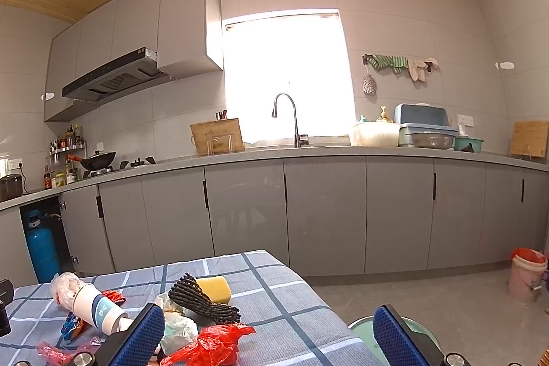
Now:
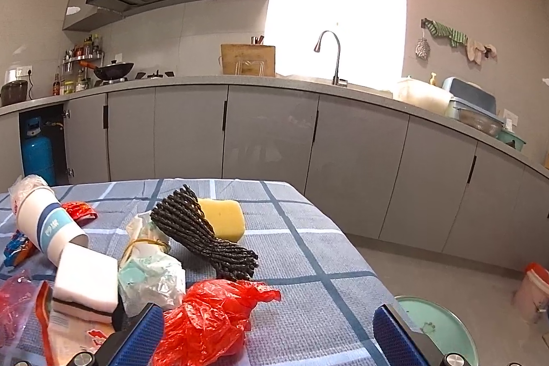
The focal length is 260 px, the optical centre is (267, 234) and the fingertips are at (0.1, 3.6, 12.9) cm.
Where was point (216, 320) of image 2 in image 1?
[216, 344]
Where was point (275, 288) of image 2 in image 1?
[251, 326]
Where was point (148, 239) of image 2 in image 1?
[170, 310]
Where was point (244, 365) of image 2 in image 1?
out of view
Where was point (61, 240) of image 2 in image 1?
[111, 318]
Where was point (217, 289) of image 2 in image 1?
[215, 330]
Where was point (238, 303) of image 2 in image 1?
[228, 336]
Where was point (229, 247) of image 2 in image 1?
[221, 307]
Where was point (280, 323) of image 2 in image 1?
[258, 347]
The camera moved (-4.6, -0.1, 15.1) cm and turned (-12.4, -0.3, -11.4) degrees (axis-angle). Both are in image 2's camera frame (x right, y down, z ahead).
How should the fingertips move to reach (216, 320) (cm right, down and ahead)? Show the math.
Same point in image 1: (216, 344)
Lens distortion: too large to triangulate
Depth by eye ≈ 15.8 cm
Right of the camera ≈ -3.3 cm
Down from the camera ≈ 5.5 cm
Offset = (right, down, depth) − fingertips = (-3.3, 5.5, 15.8) − (0.1, 3.6, 12.9) = (-3.4, 1.9, 2.9) cm
Between the fingers? no
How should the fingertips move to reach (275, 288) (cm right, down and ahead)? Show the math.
Same point in image 1: (251, 326)
Lens distortion: too large to triangulate
Depth by eye ≈ 26.2 cm
Right of the camera = (x − centre x) × depth / focal length = (275 − 267) × 26.2 / 260 = 0.8 cm
Down from the camera = (y − centre y) × depth / focal length = (288 − 234) × 26.2 / 260 = 5.4 cm
Offset = (right, down, depth) − fingertips = (0.8, 5.4, 26.2) − (0.1, 3.6, 12.9) = (0.7, 1.8, 13.3) cm
Between the fingers? no
